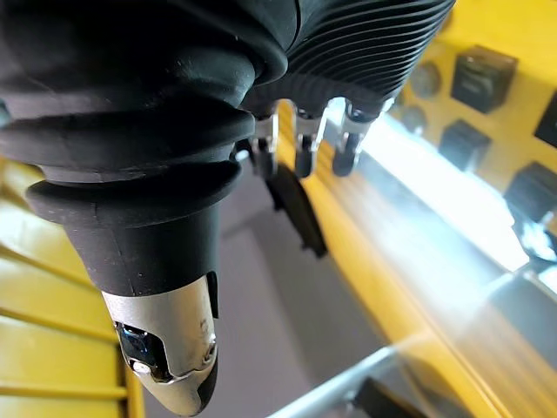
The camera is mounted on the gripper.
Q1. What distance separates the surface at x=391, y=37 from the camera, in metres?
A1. 0.084 metres.

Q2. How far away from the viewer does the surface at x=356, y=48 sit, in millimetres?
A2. 89 millimetres.

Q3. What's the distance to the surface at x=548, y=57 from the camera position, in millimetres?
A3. 422 millimetres.

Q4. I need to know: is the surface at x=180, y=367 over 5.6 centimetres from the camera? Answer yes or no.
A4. Yes.

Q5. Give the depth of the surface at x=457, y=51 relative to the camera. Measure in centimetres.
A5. 56.6 centimetres.

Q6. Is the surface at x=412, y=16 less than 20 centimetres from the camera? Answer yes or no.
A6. Yes.

